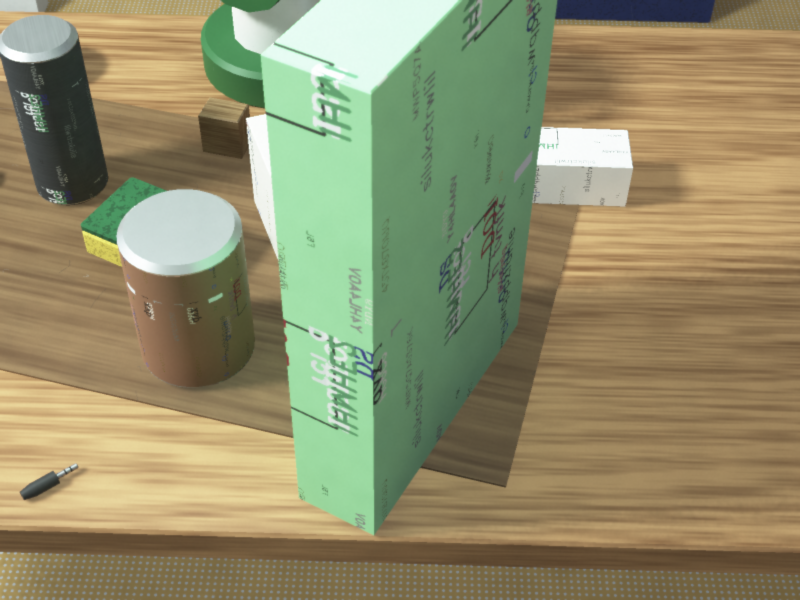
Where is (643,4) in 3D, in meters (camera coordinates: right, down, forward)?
(0.432, -0.525, 2.143)

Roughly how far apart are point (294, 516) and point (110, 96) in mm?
438

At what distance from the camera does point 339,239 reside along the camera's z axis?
0.54 metres

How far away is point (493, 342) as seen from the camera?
77.4 cm

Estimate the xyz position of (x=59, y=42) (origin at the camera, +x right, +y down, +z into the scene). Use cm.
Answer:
(-22.6, -17.1, 80.1)

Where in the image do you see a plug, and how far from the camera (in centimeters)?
[45, 483], 71.3 centimeters

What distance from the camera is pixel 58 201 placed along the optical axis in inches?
34.73

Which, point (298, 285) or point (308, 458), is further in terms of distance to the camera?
point (308, 458)

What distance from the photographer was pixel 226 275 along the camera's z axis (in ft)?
2.34

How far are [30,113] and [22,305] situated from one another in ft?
0.43

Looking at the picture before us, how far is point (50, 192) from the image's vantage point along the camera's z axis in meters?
0.88

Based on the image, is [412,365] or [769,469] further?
[769,469]

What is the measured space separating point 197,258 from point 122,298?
15.0 centimetres

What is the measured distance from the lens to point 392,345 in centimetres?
60.2

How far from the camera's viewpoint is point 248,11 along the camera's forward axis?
91.9 cm

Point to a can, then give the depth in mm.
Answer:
(188, 286), 701 mm

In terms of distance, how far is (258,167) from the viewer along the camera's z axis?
838 mm

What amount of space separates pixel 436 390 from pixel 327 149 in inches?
9.22
